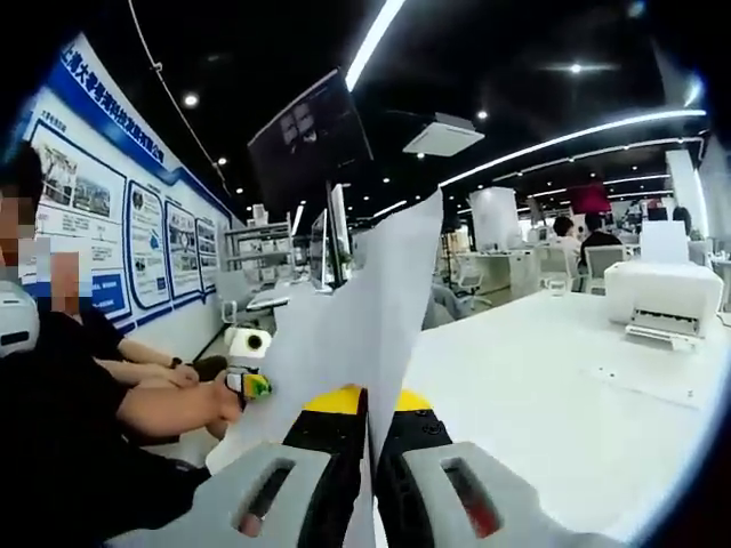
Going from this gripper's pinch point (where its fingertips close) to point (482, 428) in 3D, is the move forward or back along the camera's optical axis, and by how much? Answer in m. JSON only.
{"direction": "forward", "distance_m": 0.114}

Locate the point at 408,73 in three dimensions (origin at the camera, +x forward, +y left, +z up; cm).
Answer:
(181.3, -44.2, 213.7)

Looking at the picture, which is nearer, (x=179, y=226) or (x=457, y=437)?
(x=457, y=437)

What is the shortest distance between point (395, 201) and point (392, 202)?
0.278 ft

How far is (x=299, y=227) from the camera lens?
544.5 centimetres

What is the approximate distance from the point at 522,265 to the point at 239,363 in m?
3.447

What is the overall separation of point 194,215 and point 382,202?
13.165ft

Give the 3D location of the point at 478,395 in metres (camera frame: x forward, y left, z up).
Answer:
(0.318, -0.177, -0.187)

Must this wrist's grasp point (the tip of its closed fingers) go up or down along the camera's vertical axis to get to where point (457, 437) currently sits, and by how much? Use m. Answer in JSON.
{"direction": "down", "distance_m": 0.146}

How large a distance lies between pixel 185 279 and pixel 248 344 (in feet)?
9.322

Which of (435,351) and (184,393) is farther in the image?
(435,351)

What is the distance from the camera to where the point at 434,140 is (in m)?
2.875

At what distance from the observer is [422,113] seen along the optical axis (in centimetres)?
255.6

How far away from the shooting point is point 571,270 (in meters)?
1.714

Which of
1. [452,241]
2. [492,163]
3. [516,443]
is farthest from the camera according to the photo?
[452,241]

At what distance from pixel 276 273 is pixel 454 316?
12.080 ft

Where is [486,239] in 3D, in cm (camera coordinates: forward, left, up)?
(512.5, -282.2, 90.6)

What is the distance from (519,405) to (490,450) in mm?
99

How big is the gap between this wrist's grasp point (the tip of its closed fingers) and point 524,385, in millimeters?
329

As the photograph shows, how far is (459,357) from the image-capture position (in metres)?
0.460

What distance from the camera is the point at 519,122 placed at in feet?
8.148

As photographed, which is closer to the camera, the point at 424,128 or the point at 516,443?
the point at 516,443

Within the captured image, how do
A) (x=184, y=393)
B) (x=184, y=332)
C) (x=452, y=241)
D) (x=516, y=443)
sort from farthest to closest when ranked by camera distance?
1. (x=452, y=241)
2. (x=184, y=332)
3. (x=184, y=393)
4. (x=516, y=443)

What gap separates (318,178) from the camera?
75.5 cm

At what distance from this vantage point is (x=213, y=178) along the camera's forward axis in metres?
3.446

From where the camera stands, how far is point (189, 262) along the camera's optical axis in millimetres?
2482

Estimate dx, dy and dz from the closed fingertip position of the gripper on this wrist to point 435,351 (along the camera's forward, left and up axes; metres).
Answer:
(0.389, -0.148, -0.113)
